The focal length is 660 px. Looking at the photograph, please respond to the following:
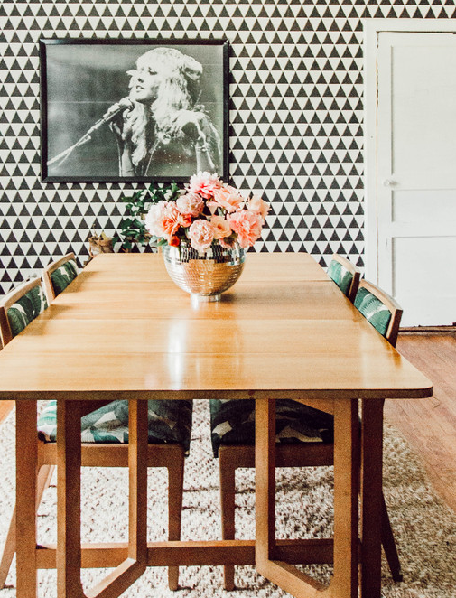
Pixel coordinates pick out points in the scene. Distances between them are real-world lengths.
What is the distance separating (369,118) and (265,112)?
718mm

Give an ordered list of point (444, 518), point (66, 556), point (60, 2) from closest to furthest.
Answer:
point (66, 556) < point (444, 518) < point (60, 2)

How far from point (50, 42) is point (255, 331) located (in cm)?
329

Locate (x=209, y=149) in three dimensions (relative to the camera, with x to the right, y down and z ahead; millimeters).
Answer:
(-123, -1021, 4472)

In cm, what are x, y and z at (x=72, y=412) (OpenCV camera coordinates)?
(-36, 26, 153)

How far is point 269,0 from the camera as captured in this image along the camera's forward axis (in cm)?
437

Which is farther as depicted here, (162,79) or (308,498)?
(162,79)

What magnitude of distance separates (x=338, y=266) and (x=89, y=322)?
1124 mm

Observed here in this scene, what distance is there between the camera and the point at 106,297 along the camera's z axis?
2247 mm

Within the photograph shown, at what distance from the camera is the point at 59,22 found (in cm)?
430

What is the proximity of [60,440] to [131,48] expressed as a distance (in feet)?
11.4

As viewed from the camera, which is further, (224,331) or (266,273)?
(266,273)

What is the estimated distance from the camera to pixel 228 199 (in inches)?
82.6

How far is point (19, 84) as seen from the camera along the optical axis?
4346 mm

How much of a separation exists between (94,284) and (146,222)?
44 centimetres

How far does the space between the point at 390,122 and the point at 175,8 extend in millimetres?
1662

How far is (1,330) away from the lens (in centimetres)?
180

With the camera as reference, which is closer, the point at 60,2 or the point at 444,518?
the point at 444,518

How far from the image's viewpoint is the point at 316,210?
4638 mm

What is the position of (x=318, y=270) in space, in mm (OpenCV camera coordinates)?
(373, -120, 2782)

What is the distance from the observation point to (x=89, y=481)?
263cm

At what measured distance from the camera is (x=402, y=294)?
4.75 metres

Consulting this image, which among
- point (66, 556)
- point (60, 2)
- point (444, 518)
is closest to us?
point (66, 556)
